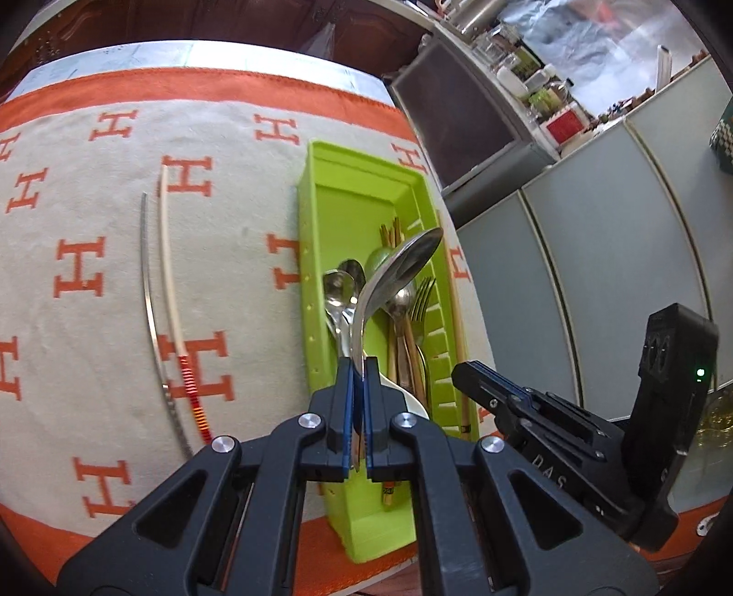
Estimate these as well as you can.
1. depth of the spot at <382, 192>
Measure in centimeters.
26.7 cm
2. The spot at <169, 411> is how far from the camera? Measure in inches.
5.2 in
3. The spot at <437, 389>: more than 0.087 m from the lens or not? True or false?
true
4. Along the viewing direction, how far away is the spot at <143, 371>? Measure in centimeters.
13.2 cm
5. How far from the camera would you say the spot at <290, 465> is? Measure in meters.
0.054 m
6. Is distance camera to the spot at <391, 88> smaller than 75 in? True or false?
true
